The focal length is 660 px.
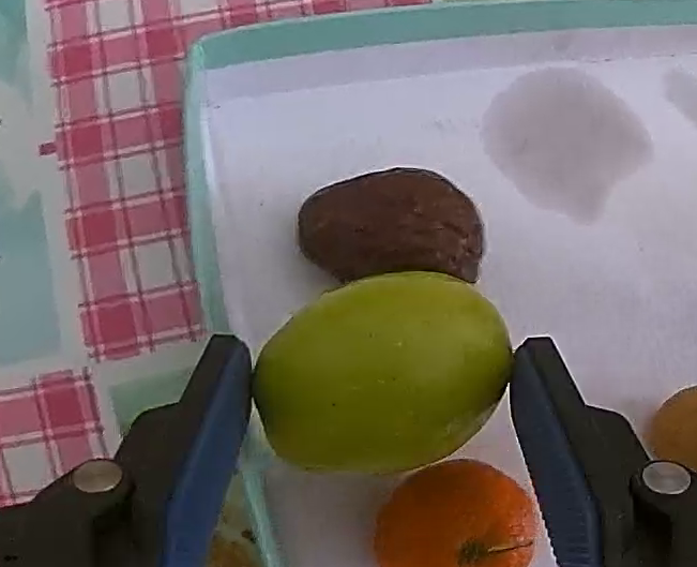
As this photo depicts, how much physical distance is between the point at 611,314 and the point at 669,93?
0.290ft

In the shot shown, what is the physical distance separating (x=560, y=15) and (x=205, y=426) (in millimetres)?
158

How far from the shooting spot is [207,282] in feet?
0.454

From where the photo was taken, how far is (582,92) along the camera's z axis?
0.200 metres

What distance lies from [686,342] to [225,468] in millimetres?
149

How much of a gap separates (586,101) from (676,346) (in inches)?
3.33

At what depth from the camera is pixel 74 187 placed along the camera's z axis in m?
0.168

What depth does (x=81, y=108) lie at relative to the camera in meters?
0.173

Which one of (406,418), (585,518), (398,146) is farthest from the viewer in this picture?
(398,146)

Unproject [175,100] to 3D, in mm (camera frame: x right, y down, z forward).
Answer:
(-50, -51, 179)

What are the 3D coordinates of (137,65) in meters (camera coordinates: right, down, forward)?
(-0.063, -0.062, 0.178)

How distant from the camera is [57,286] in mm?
161

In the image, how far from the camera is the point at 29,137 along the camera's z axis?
0.168 m

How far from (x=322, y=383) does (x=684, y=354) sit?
128 millimetres

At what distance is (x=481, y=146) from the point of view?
0.618 ft

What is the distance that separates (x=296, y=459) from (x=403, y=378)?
27 millimetres

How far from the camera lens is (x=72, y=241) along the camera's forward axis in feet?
0.540

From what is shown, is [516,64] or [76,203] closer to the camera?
[76,203]

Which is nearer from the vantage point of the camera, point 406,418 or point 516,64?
point 406,418

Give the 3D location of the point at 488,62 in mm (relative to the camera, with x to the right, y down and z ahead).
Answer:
(44, -68, 192)

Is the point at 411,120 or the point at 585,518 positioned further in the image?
the point at 411,120

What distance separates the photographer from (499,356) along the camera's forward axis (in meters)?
0.118

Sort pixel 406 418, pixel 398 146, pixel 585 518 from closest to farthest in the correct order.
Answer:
pixel 585 518 → pixel 406 418 → pixel 398 146
